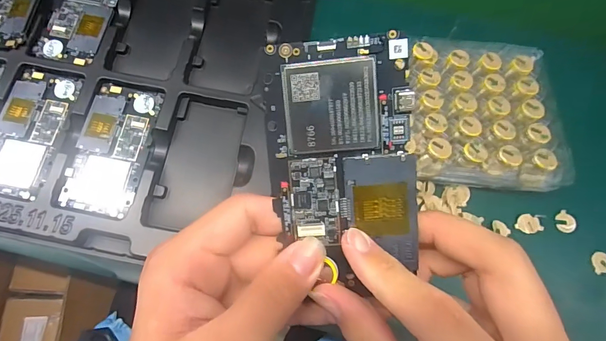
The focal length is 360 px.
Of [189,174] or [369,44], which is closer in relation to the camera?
[369,44]

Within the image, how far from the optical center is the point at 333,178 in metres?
0.175

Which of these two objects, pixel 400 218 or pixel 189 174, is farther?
pixel 189 174

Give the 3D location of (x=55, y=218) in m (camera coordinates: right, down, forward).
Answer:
(-0.218, 0.042, 0.295)

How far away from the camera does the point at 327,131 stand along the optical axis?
16.7 centimetres

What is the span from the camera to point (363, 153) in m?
0.173

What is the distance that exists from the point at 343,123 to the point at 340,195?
3.5 cm

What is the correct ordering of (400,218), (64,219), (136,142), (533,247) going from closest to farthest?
(400,218) → (64,219) → (136,142) → (533,247)

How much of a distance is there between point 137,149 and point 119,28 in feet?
0.463

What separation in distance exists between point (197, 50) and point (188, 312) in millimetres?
290

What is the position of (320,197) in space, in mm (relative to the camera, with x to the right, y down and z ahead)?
(8, 13, 177)

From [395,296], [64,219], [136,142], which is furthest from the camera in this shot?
[136,142]

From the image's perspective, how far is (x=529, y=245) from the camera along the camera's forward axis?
1.187 feet

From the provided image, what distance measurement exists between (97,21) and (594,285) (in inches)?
21.65

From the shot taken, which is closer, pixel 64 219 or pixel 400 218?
pixel 400 218

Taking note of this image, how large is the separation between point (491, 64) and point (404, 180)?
0.893ft

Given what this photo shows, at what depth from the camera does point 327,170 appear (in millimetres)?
174

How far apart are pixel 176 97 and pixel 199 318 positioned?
0.243 metres

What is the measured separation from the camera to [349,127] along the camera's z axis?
0.167 m

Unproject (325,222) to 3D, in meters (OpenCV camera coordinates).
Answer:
(0.010, 0.025, 0.180)

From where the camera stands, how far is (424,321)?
0.493 feet

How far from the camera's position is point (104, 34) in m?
0.352

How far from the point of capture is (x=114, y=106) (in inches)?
13.09
